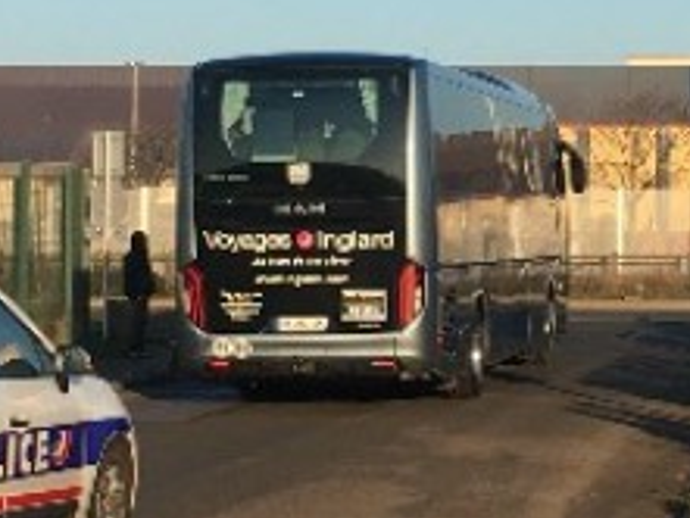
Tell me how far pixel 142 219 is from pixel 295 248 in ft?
111

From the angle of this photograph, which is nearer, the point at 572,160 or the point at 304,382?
the point at 304,382

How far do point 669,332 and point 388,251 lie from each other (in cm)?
1755

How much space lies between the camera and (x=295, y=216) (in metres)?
22.4

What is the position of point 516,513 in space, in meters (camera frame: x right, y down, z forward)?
(1.08, 1.60, 15.12)

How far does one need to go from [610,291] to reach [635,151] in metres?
14.5

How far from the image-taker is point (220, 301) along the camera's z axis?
22736 millimetres

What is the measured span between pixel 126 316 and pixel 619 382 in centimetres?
903

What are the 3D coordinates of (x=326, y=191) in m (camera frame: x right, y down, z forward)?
(-0.17, -0.63, 22.30)

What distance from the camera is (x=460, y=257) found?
78.3 feet

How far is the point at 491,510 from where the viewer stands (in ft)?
50.1

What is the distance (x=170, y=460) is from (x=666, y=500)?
433 centimetres

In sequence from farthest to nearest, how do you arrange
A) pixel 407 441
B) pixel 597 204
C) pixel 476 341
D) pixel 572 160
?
pixel 597 204 > pixel 572 160 > pixel 476 341 > pixel 407 441

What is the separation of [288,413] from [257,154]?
8.45 ft

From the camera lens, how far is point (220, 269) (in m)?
22.7

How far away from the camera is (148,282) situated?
104 feet

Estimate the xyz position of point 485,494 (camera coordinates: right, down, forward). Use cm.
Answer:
(95, 159, 1614)

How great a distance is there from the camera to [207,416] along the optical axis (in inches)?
899

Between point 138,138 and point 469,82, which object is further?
point 138,138

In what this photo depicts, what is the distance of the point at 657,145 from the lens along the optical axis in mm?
69355

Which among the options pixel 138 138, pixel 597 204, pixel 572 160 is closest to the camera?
pixel 572 160

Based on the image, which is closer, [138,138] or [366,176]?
[366,176]

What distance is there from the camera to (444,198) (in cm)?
2301
